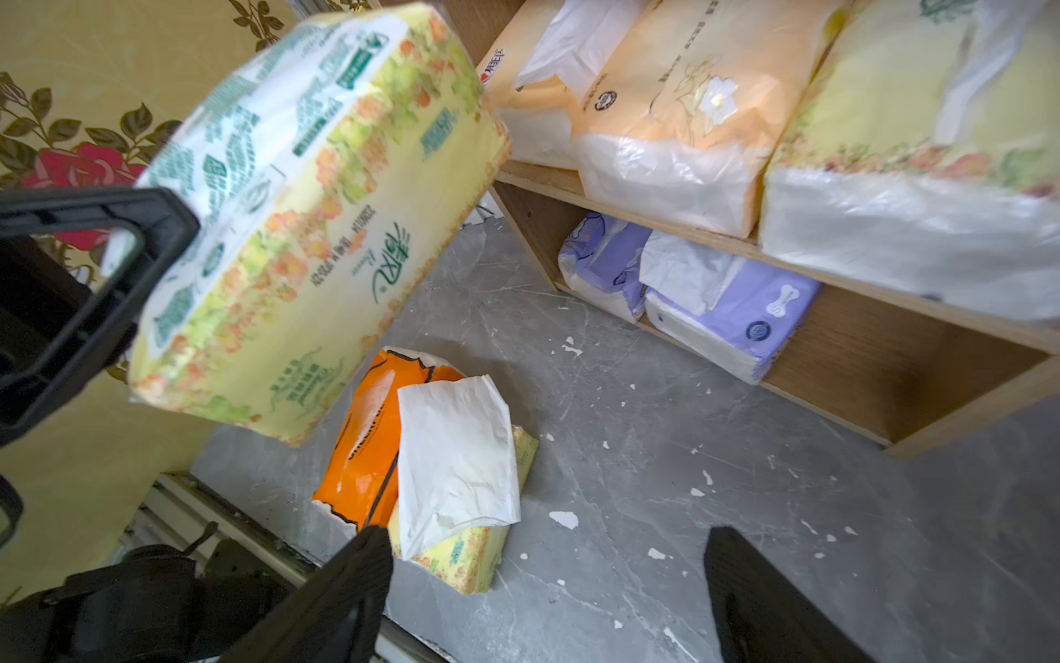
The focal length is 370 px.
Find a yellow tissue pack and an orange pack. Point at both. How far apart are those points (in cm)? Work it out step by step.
Yellow tissue pack: at (337, 157), depth ≈ 10.3 cm
Orange pack: at (359, 487), depth ≈ 31.9 cm
Gap in the image plane ≈ 19.6 cm
Depth gap = 31.9 − 10.3 = 21.6 cm
Distance = √(gap in the image plane² + depth gap²) = √(19.6² + 21.6²) = 29.2 cm
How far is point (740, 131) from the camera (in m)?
0.148
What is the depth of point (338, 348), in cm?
12.0
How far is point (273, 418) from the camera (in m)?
0.112
